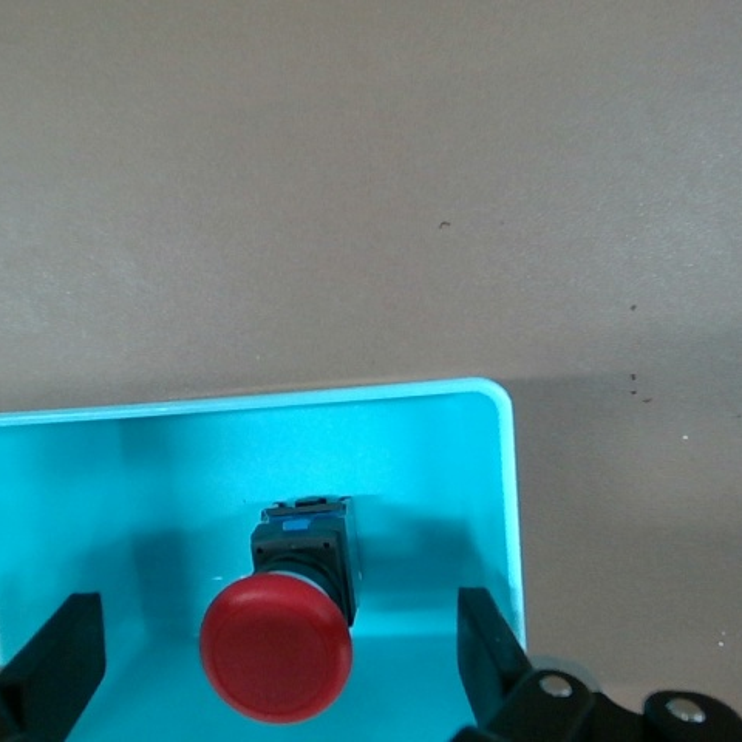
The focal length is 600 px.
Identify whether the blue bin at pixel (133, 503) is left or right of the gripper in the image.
Left.
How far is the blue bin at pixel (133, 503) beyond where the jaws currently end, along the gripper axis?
5.8 centimeters.
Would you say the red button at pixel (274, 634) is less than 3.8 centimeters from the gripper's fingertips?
Yes.
